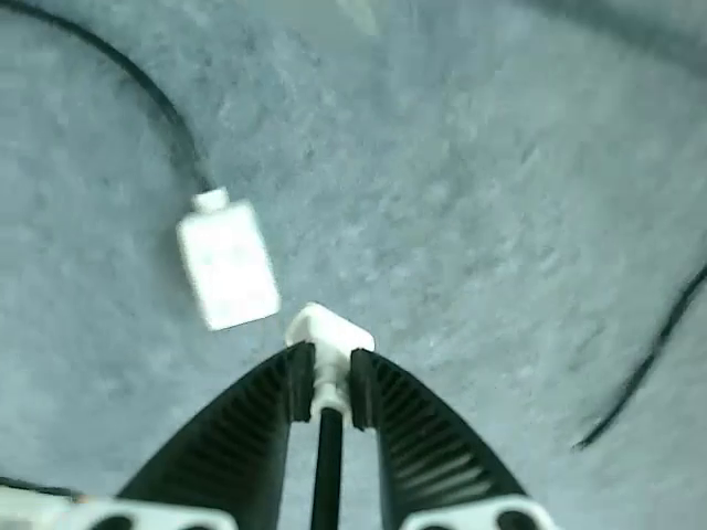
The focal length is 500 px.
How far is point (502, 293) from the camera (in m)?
0.24
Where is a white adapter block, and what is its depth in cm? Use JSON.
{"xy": [224, 254], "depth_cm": 20.3}
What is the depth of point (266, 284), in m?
0.21
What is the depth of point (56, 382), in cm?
23.2
